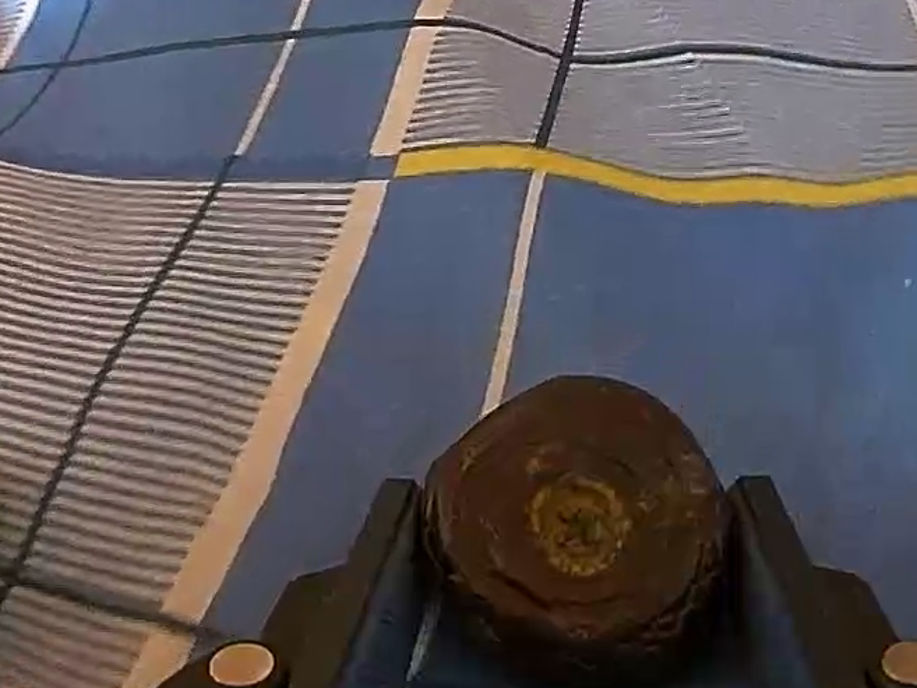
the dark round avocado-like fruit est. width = 0.036 m
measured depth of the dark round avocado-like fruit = 0.102 m
